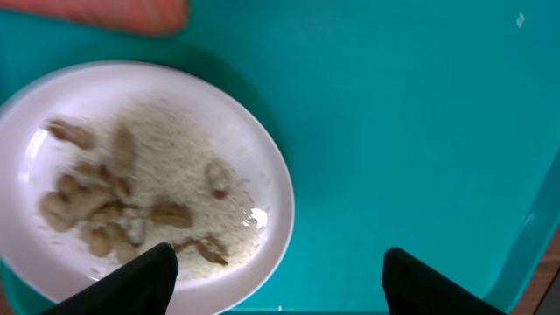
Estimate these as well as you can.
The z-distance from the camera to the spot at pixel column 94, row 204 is seven inches.
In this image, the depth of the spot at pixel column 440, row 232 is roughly nine inches.
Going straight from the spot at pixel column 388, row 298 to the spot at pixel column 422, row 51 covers six inches.
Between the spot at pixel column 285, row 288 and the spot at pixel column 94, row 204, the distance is six inches.
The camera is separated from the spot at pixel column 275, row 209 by eight inches.
